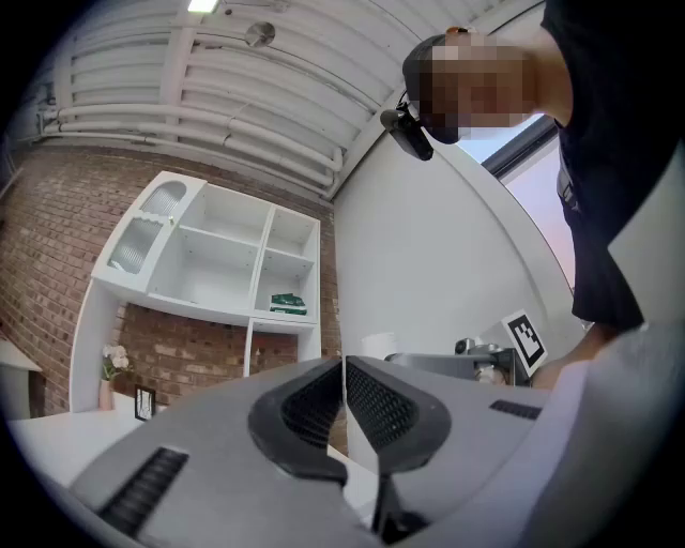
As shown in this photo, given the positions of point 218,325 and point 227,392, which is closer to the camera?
point 227,392

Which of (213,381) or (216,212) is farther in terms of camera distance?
(216,212)

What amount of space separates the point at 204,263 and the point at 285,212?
655 mm

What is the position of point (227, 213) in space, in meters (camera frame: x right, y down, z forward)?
(-0.871, -0.460, 1.003)

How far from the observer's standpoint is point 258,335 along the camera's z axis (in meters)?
0.88

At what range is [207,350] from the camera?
0.65 meters

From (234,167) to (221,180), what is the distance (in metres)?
0.25

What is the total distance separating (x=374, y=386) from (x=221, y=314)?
82.1 centimetres

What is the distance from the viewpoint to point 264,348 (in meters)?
0.86

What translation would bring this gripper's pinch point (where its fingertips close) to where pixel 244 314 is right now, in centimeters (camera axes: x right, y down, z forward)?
(-47.7, 12.8, 56.5)

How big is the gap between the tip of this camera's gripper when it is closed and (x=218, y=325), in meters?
0.97

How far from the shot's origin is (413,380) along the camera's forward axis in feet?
0.22

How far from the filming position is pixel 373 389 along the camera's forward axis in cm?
7.5

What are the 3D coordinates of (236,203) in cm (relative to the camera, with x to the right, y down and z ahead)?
(-77.3, -50.9, 96.7)

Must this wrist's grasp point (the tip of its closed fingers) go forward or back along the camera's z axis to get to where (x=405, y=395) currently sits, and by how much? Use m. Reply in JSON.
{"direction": "back", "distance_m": 0.054}

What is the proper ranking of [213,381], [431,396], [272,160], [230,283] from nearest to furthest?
1. [431,396]
2. [213,381]
3. [230,283]
4. [272,160]

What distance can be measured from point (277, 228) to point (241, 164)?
3.431 feet

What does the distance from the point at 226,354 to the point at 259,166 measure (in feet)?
5.93

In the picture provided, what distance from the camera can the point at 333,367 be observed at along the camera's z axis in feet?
0.31

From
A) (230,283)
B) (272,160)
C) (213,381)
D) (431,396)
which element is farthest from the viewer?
(272,160)

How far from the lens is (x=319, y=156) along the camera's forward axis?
59.39 inches

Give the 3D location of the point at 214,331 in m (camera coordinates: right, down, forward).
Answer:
(-0.708, 0.304, 0.714)

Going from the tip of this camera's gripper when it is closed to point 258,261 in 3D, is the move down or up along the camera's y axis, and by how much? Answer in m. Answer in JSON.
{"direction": "up", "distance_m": 0.132}

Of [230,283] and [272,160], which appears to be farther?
[272,160]

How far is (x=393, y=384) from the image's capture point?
65 mm

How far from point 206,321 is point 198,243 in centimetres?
44.8

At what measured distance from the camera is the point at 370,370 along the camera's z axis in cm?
8.1
